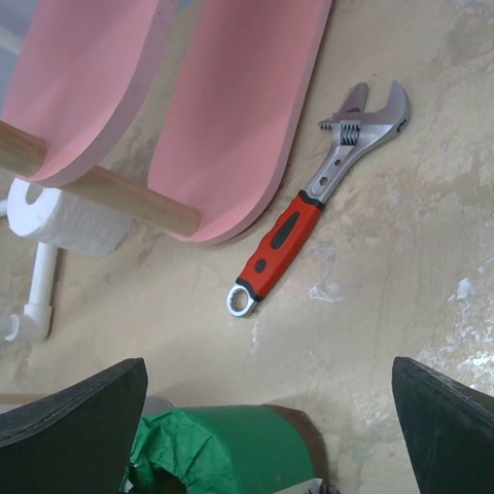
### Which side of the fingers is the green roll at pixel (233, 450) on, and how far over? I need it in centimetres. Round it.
left by 2

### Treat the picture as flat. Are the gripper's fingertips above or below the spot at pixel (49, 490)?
above

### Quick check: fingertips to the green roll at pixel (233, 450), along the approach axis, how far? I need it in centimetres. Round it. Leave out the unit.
4

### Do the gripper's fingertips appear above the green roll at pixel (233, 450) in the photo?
yes

